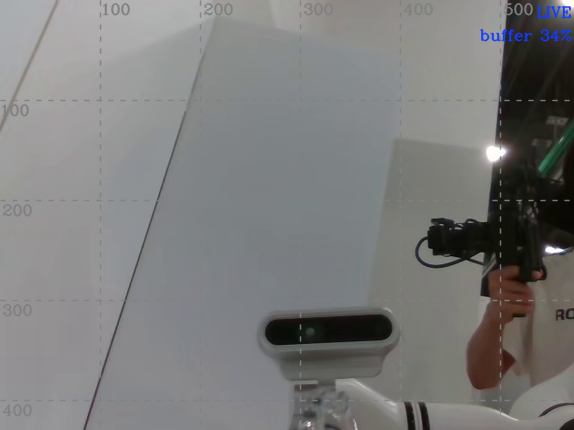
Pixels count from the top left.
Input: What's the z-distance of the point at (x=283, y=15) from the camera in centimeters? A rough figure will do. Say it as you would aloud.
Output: One hundred seventy-five centimetres.
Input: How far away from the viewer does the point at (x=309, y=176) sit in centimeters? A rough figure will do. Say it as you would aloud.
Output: Ninety-eight centimetres.
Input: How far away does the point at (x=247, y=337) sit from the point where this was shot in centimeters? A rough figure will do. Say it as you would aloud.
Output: Eighty-seven centimetres.
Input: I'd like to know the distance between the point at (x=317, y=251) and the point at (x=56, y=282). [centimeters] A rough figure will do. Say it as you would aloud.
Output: Forty-one centimetres.
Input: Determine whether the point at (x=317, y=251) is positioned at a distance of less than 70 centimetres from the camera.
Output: Nope.
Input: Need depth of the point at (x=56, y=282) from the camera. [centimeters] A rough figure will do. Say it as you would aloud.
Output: Seventy-one centimetres.
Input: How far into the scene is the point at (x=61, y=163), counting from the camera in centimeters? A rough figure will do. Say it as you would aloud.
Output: Sixty-nine centimetres.
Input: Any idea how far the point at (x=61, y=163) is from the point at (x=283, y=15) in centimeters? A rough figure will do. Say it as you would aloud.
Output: One hundred twenty-four centimetres.
